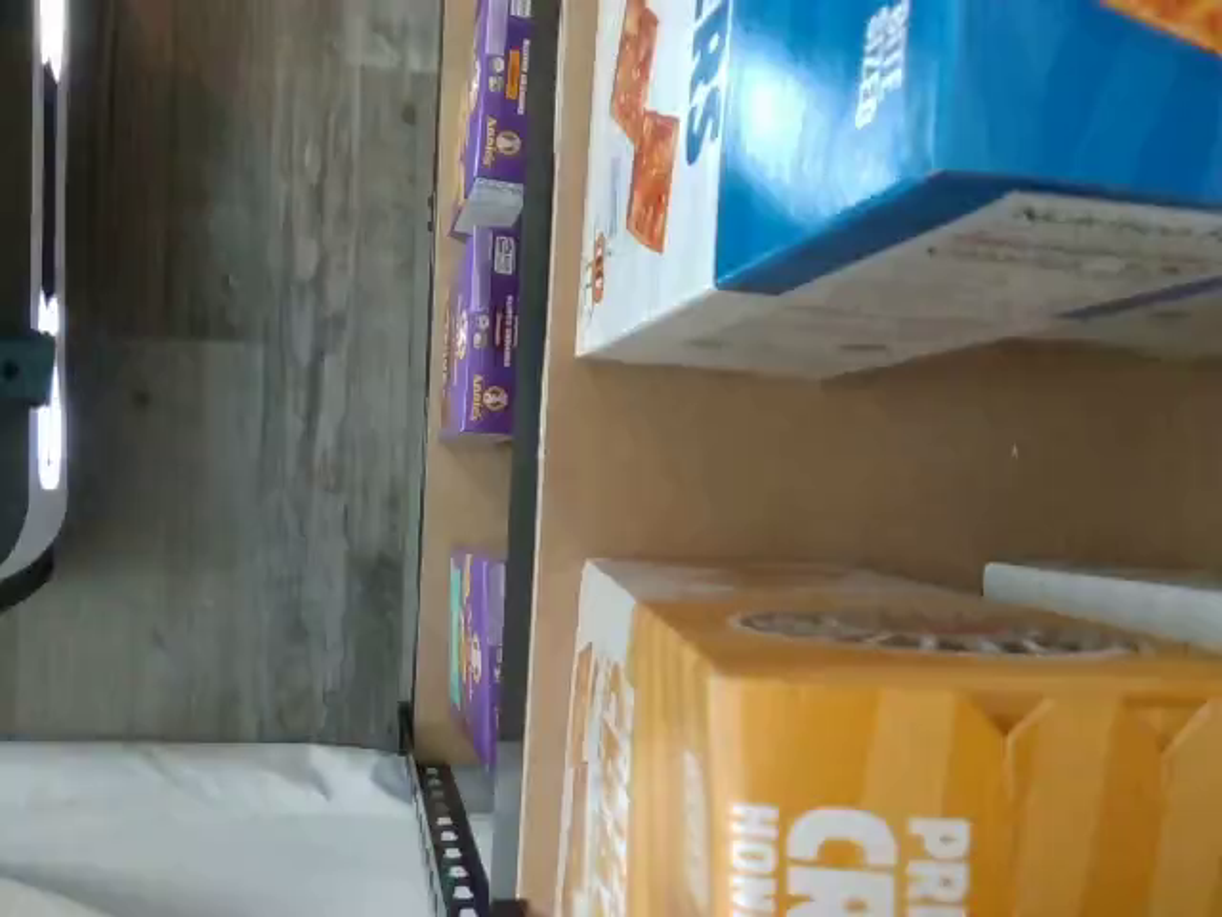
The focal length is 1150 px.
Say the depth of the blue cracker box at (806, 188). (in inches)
~6.1 inches
